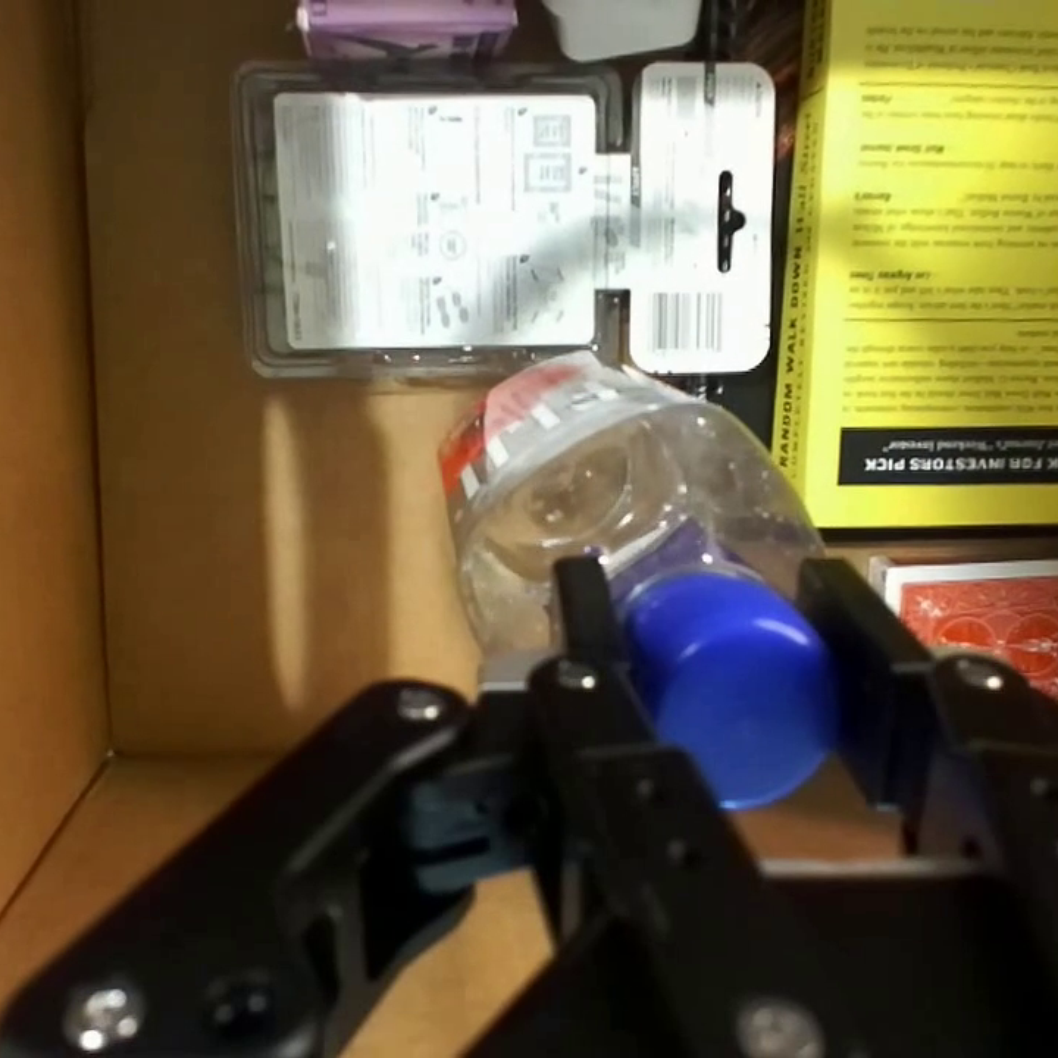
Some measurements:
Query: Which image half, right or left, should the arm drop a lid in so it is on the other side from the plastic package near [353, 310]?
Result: right
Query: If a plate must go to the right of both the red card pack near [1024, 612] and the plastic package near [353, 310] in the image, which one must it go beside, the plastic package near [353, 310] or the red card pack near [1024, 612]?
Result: the red card pack
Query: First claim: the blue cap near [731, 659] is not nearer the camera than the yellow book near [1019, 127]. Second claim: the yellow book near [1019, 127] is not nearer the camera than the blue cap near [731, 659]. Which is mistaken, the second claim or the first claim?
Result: the first claim
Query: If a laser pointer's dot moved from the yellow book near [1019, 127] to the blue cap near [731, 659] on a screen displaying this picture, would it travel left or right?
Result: left
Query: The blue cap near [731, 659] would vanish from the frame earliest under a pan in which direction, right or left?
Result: left
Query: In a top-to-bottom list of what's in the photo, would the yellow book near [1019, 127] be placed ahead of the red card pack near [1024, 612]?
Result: yes
